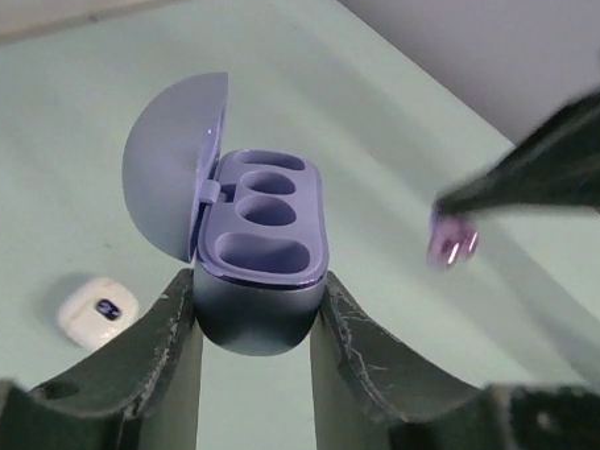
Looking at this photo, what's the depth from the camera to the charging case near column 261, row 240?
Approx. 11.5 cm
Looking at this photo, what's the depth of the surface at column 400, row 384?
Approx. 7.7 cm
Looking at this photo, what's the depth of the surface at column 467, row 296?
Approx. 59.5 cm
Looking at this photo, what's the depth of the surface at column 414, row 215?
Approx. 63.8 cm
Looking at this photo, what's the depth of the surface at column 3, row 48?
Approx. 54.7 cm
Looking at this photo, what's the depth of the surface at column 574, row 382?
Approx. 58.1 cm
